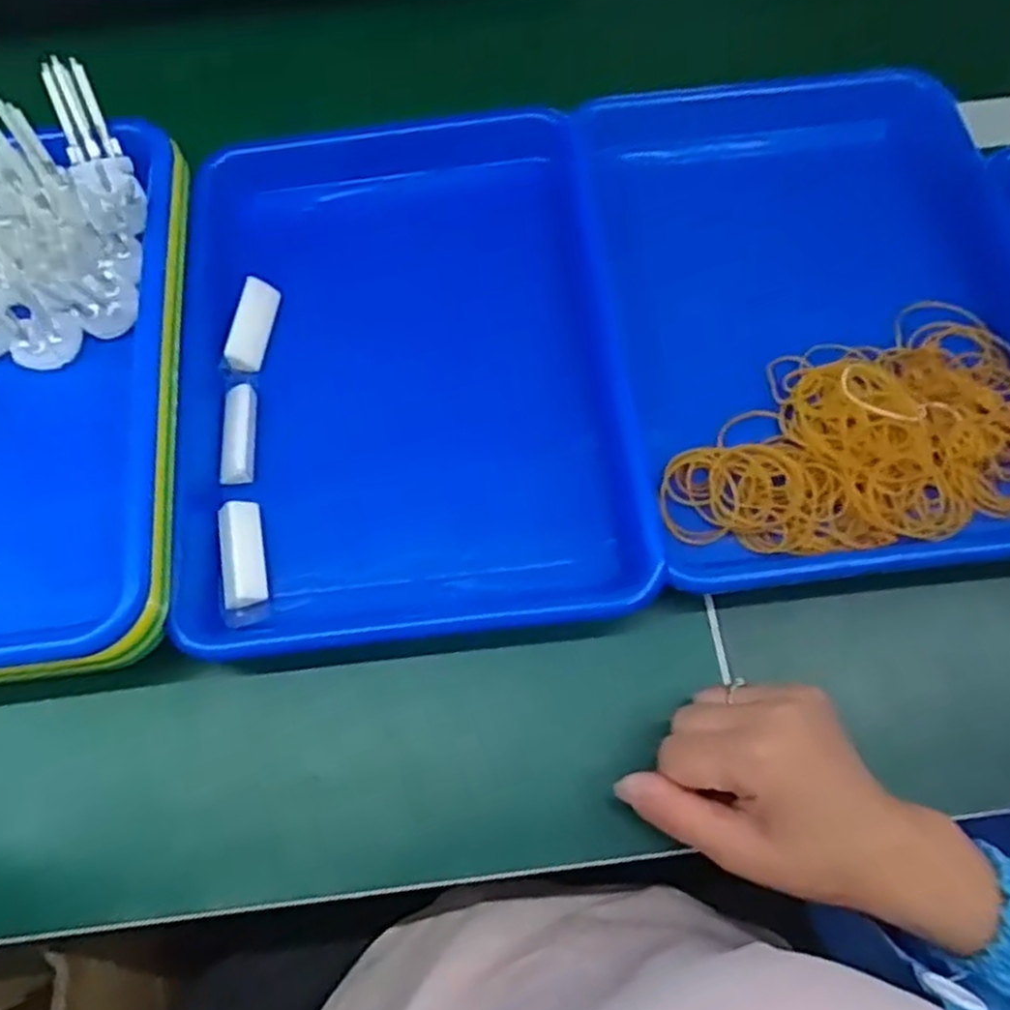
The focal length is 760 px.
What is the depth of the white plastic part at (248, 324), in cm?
45.7
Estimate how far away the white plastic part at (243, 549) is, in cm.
39.8
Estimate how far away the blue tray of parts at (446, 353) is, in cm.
44.6
